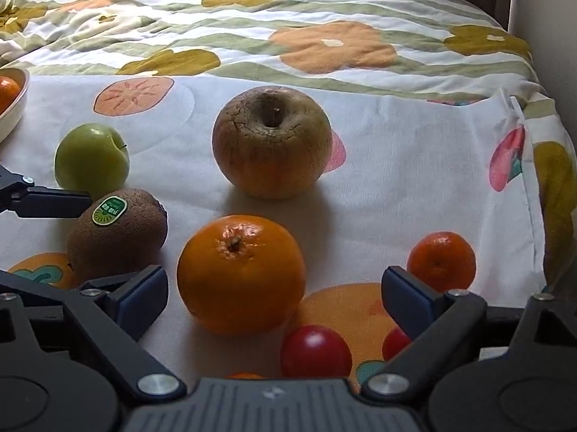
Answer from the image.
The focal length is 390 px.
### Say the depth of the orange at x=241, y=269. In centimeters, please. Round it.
16 cm

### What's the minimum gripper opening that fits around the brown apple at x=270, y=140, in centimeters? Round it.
7 cm

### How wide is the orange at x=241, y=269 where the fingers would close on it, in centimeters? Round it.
6 cm

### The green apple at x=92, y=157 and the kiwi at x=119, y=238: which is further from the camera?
the green apple

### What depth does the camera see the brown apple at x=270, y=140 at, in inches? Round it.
9 in

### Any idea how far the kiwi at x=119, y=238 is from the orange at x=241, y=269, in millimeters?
77 mm

